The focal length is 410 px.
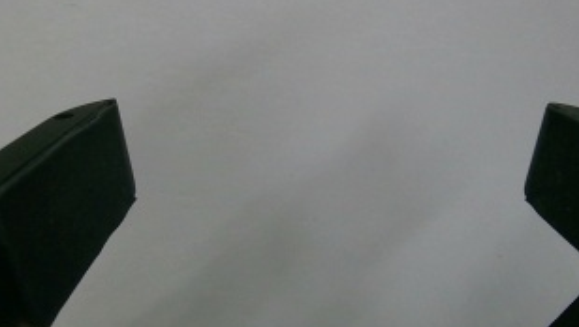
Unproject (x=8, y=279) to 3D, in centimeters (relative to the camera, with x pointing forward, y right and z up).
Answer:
(5.9, -3.9, -1.6)

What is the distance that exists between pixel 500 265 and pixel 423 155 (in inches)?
2.01

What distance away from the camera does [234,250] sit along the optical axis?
0.151 meters

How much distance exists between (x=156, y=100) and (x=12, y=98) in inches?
2.34

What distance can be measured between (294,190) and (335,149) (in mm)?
25

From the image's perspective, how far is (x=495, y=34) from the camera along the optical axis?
0.192 meters

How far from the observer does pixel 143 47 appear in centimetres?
18.5

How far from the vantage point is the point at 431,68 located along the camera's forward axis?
184 millimetres

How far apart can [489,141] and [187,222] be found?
128mm

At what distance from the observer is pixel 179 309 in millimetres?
143

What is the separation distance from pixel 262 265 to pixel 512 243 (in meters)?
0.096

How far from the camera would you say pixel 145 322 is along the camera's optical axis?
14.1 cm

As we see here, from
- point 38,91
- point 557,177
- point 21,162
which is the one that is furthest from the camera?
point 38,91

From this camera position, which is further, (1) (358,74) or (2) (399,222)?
(1) (358,74)

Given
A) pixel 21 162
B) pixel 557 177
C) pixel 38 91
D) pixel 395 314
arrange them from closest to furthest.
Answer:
1. pixel 21 162
2. pixel 557 177
3. pixel 395 314
4. pixel 38 91

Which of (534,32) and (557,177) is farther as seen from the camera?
(534,32)

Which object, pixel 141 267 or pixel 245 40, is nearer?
pixel 141 267

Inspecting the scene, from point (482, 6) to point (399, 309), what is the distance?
6.03 inches

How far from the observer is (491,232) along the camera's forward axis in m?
0.155

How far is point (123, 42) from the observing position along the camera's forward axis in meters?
0.186

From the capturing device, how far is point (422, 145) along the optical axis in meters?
0.169

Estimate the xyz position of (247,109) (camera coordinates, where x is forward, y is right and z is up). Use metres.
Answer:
(0.174, -0.018, 0.023)

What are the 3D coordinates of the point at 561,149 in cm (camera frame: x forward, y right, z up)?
(8.1, 5.6, 0.3)
